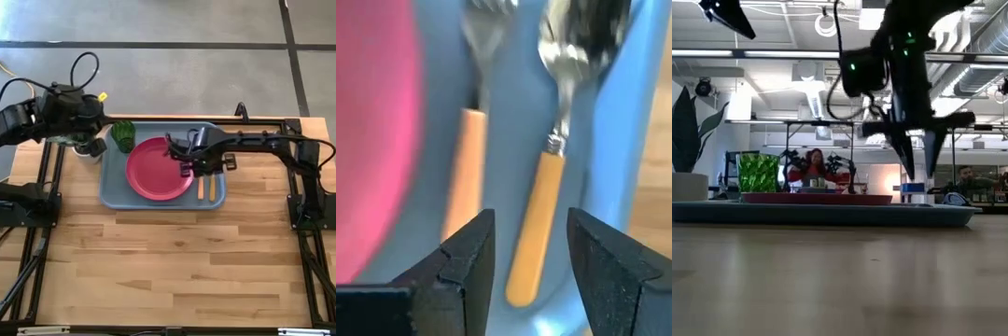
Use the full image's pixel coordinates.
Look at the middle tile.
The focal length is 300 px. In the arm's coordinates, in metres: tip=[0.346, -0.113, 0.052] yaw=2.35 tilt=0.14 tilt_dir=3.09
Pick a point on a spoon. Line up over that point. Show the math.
Spoon: at (561, 140)
Going straight down, the gripper lands at: (515, 174)
Error right in the picture ≈ 0.025 m
Error up in the picture ≈ 0.019 m
Picture right, in the arm's axes = (cos(yaw), sin(yaw)) = (cos(2.35), sin(2.35)) = (-0.703, 0.711)
Picture up, in the arm's axes = (-sin(yaw), cos(yaw)) = (-0.711, -0.703)
Move = error right × picture right + error up × picture up = 0.025 × (-0.703, 0.711) + 0.019 × (-0.711, -0.703) = (-0.031, 0.004) m
New position = tip + move = (0.346, -0.113) + (-0.031, 0.004) = (0.315, -0.109) m
Length of the move = √((-0.031)² + 0.004²) = 0.031 m
Lined up before the move (within 0.02 m)? 0.031 ≥ 0.02, so no
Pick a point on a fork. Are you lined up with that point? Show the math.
Fork: at (468, 150)
Going straight down, the gripper lands at: (515, 174)
Error right in the picture ≈ -0.025 m
Error up in the picture ≈ 0.016 m
Picture right, in the arm's axes = (cos(yaw), sin(yaw)) = (cos(2.35), sin(2.35)) = (-0.703, 0.711)
Picture up, in the arm's axes = (-sin(yaw), cos(yaw)) = (-0.711, -0.703)
Move = error right × picture right + error up × picture up = -0.025 × (-0.703, 0.711) + 0.016 × (-0.711, -0.703) = (0.006, -0.029) m
New position = tip + move = (0.346, -0.113) + (0.006, -0.029) = (0.352, -0.142) m
Length of the move = √(0.006² + (-0.029)²) = 0.030 m
Lined up (within 0.02 m)? 0.030 ≥ 0.02, so no
